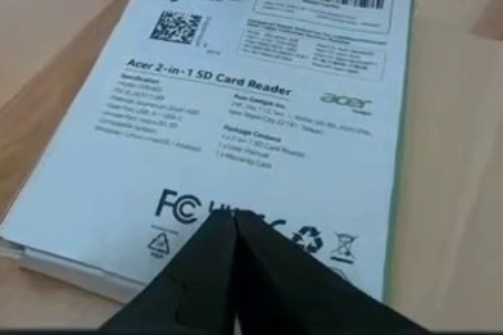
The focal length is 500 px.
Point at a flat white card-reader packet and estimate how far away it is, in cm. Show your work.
Pixel: (234, 100)
Opposite edges: (64, 115), (399, 148)
Apparent size = sqrt((399 - 64)^2 + (148 - 115)^2) = 337 px
Real size ≈ 8.6 cm
Distance = focal length * real size / apparent size = 500 * 8.6 / 337 = 12.8 cm
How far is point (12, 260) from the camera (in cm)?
11.5
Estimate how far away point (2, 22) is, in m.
0.17
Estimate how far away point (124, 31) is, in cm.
14.8
